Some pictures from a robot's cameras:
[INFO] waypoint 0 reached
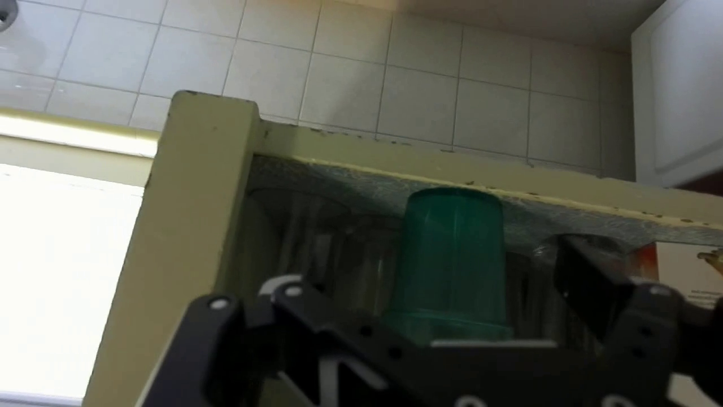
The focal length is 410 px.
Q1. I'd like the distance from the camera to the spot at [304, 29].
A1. The image puts the spot at [304, 29] at a depth of 600 millimeters.

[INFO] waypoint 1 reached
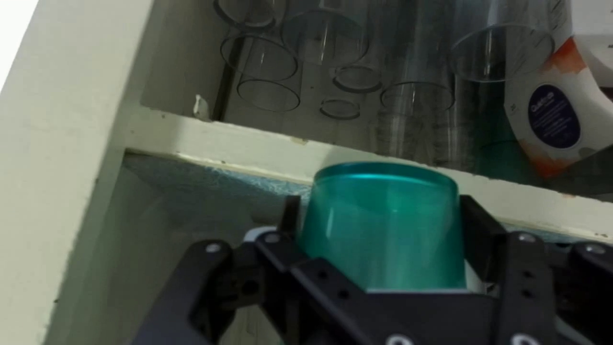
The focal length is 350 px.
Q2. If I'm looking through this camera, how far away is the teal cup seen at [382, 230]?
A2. The range from the camera to the teal cup seen at [382, 230] is 130 millimeters.

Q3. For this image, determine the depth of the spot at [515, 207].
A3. The range from the camera to the spot at [515, 207] is 196 millimeters.

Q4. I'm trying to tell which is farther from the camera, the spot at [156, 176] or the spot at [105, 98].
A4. Of the spot at [156, 176] and the spot at [105, 98], the more remote from the camera is the spot at [156, 176].

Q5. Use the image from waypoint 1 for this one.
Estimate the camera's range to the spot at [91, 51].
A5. The distance between the camera and the spot at [91, 51] comes out to 155 millimeters.

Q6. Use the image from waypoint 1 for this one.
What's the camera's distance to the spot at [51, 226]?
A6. The distance between the camera and the spot at [51, 226] comes out to 138 millimeters.

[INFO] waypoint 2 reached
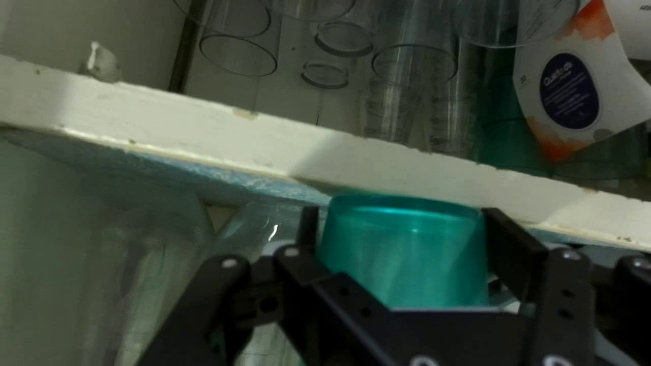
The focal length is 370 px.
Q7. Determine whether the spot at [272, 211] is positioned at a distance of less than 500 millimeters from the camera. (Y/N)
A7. Y

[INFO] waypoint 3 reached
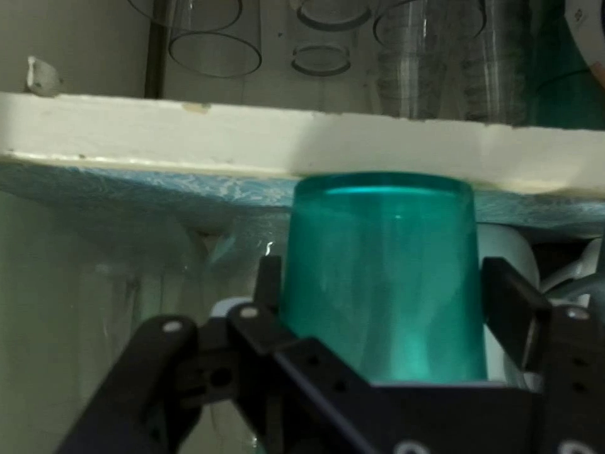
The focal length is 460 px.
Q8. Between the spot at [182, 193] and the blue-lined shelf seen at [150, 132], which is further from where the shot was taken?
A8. Of the pair the blue-lined shelf seen at [150, 132] and the spot at [182, 193], the one farther out is the spot at [182, 193].

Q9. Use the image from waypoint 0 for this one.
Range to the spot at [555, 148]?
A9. In camera coordinates, the spot at [555, 148] has a depth of 595 millimeters.

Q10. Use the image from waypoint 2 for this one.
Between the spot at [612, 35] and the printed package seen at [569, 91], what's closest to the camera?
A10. In the depth comparison of the spot at [612, 35] and the printed package seen at [569, 91], the closer one is the spot at [612, 35].

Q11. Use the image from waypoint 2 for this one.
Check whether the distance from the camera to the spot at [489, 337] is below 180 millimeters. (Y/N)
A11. Y

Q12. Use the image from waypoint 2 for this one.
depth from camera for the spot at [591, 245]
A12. From where the picture was taken, the spot at [591, 245] is about 206 millimeters away.

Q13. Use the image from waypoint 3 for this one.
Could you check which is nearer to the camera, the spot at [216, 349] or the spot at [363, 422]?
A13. In the depth comparison of the spot at [216, 349] and the spot at [363, 422], the closer one is the spot at [363, 422].

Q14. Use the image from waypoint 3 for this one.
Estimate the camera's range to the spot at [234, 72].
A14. The spot at [234, 72] lies at roughly 463 millimeters from the camera.

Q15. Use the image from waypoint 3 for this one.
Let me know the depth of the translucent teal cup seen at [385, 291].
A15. In camera coordinates, the translucent teal cup seen at [385, 291] has a depth of 141 millimeters.

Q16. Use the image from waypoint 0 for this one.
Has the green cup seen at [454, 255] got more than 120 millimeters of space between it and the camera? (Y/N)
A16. Y

